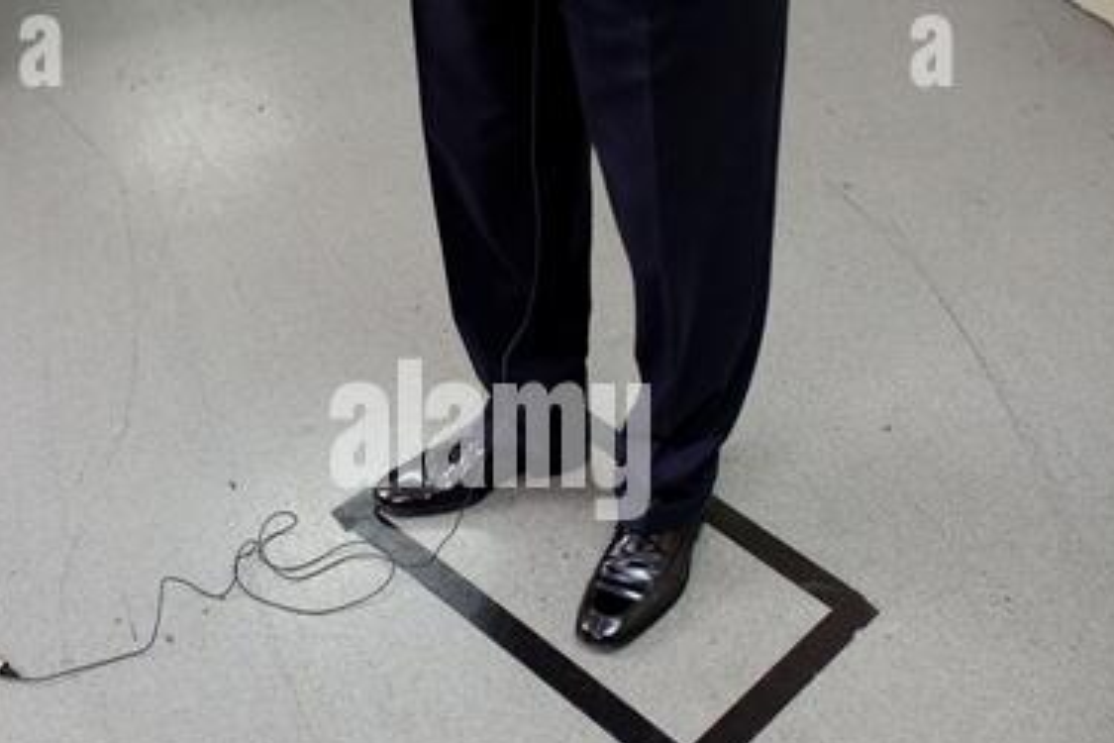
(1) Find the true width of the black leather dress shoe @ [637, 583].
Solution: 11 centimetres
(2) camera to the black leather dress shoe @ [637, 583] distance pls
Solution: 202 centimetres
